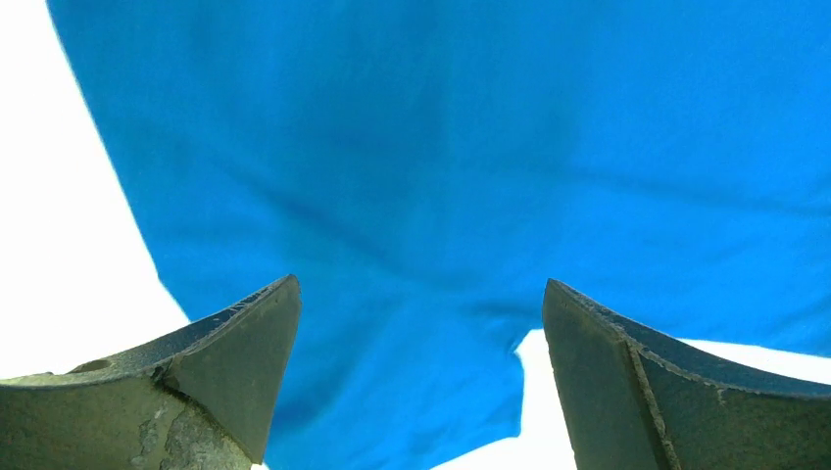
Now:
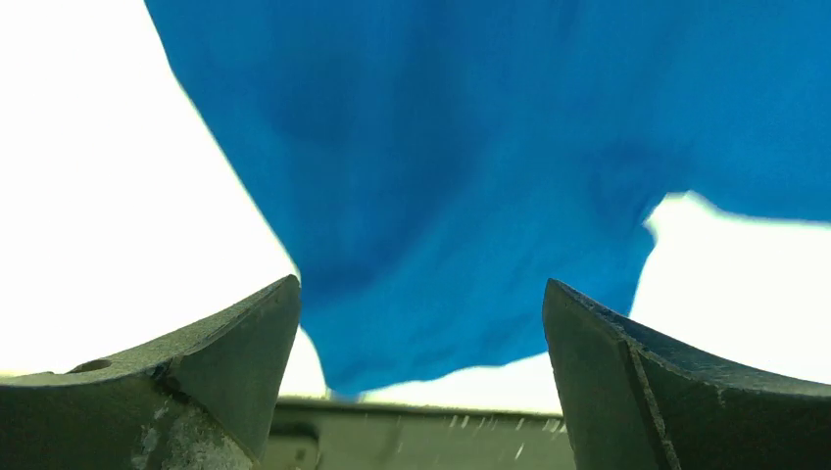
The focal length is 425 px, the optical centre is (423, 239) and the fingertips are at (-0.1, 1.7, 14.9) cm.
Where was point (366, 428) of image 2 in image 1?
out of view
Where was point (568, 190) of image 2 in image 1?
[454, 335]
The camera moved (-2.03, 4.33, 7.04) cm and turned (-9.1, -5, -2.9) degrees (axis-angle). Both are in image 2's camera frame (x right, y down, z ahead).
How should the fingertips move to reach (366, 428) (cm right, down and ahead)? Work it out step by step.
In image 1: out of view, so can't triangulate
Depth ≈ 26.5 cm
Right of the camera = (x − centre x) × depth / focal length = (366 − 423) × 26.5 / 425 = -3.6 cm
Down from the camera = (y − centre y) × depth / focal length = (428 − 239) × 26.5 / 425 = 11.8 cm
From the fingertips = (right, down, depth) − fingertips = (-3.6, 11.8, 26.5) − (-0.1, 1.7, 14.9) = (-3.5, 10.1, 11.6) cm
Between the fingers? no
